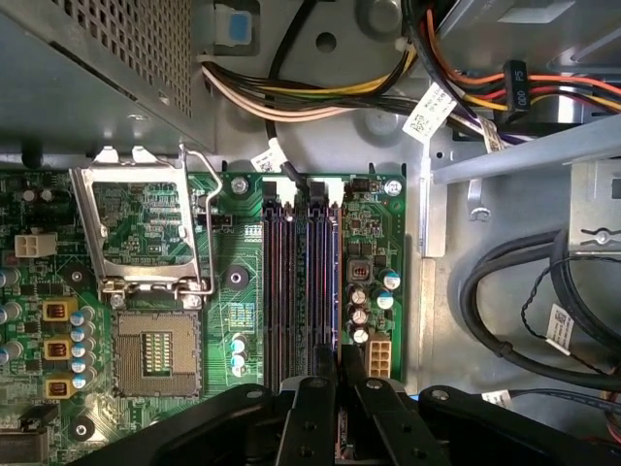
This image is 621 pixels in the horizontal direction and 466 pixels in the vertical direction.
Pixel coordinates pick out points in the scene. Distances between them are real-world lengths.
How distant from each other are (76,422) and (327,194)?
162 millimetres

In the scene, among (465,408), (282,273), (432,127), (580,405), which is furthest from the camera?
(580,405)

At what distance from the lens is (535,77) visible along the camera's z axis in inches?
6.36

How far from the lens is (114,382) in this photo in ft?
0.594

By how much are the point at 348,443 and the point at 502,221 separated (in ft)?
0.450

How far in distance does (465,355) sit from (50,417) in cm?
20.9

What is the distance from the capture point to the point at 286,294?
178 millimetres

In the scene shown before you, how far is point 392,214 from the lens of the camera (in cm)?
18.3

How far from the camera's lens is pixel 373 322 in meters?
0.181

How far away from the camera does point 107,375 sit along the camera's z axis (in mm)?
182

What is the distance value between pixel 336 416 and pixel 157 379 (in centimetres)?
11.5

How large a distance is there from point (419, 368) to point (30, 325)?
19.2cm

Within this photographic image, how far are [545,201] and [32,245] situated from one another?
0.247 m

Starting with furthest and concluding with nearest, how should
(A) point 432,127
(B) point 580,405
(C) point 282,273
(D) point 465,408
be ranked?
(B) point 580,405 → (C) point 282,273 → (A) point 432,127 → (D) point 465,408

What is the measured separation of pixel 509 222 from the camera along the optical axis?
0.648 feet

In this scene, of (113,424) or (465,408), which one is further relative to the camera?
(113,424)

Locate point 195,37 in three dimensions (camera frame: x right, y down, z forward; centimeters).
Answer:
(-4.6, -7.9, 15.1)

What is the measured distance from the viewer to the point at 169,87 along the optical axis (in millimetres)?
121

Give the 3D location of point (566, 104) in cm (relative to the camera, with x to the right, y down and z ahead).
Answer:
(12.4, -6.5, 18.5)

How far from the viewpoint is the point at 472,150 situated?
0.605 feet

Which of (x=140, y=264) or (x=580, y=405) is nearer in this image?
(x=140, y=264)

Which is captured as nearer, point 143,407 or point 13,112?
point 13,112

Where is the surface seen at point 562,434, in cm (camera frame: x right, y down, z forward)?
(5.6, 4.4, 8.5)
